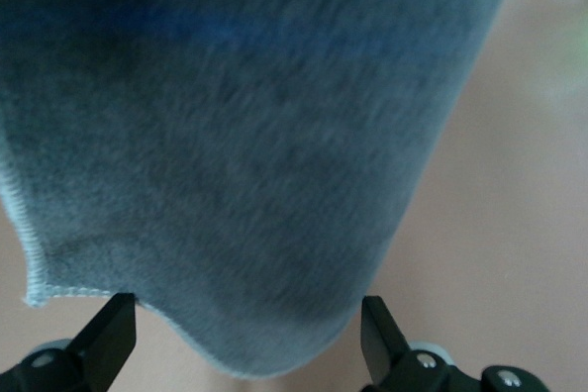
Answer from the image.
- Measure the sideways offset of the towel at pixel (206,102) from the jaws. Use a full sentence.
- The left-right offset of the towel with respect to the end effector is 13 mm left.
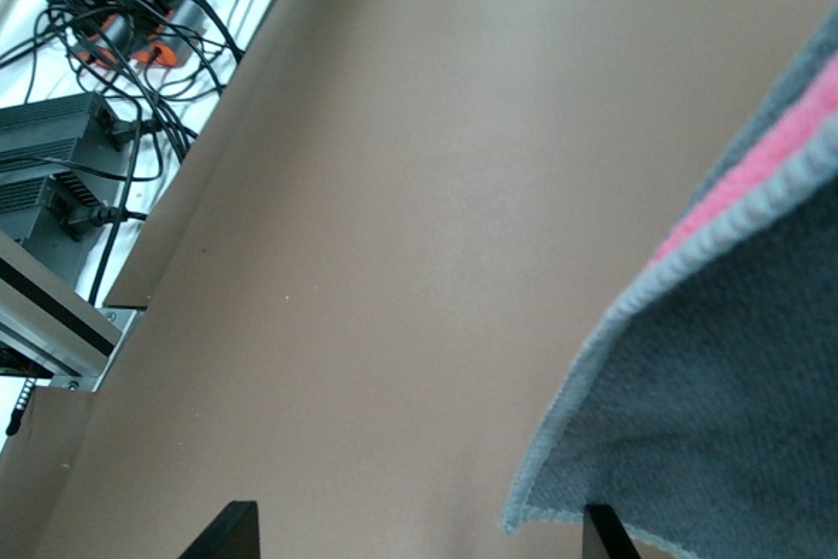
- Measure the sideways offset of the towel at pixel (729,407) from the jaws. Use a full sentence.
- The left-right offset of the towel with respect to the end effector is 91 mm right.
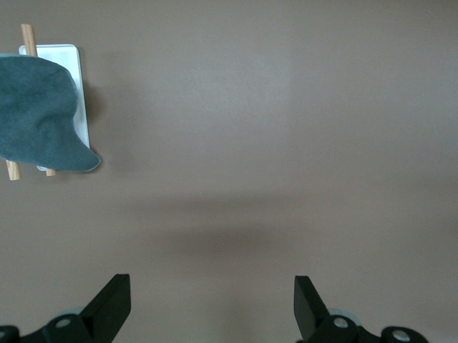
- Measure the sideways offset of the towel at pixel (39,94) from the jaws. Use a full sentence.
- The left-right offset of the towel with respect to the end effector is 292 mm left.
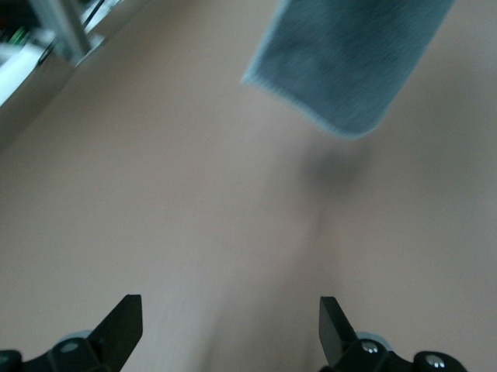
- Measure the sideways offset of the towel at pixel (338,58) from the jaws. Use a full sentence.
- The left-right offset of the towel with respect to the end effector is 80 mm right.
